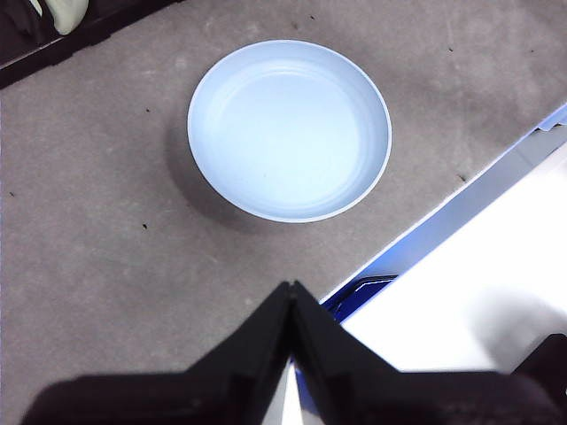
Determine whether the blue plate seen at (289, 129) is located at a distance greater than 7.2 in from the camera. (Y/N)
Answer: Y
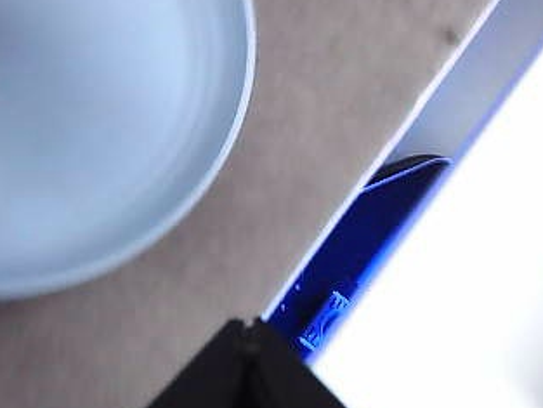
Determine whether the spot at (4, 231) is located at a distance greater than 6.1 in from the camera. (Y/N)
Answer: Y
